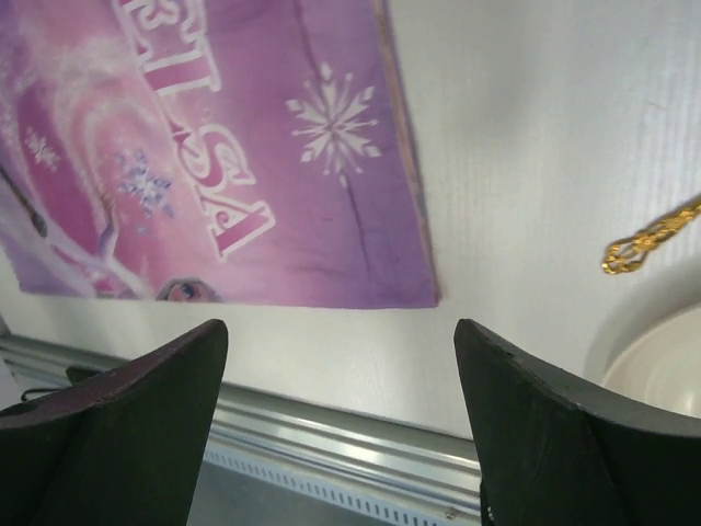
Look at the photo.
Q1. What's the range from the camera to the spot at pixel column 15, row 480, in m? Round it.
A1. I'd estimate 0.05 meters.

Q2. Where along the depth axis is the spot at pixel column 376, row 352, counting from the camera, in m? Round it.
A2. 0.36 meters.

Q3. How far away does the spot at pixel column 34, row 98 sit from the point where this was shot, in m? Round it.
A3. 0.39 meters.

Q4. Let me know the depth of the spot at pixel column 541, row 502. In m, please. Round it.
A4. The spot at pixel column 541, row 502 sits about 0.08 meters away.

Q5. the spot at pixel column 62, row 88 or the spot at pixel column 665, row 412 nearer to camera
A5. The spot at pixel column 665, row 412, I think.

